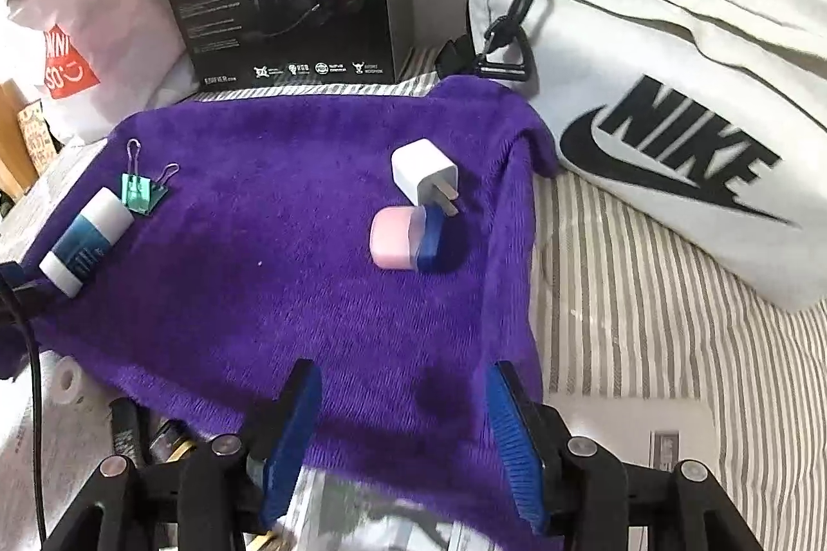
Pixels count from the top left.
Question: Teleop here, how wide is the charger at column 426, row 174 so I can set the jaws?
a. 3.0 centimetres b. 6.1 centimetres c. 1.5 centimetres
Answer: a

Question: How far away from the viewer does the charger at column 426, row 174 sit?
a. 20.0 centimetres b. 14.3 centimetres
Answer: a

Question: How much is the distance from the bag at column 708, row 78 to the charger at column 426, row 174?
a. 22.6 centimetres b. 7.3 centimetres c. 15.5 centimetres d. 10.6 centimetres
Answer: c

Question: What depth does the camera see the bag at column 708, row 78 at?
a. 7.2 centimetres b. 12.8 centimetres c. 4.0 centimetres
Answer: b

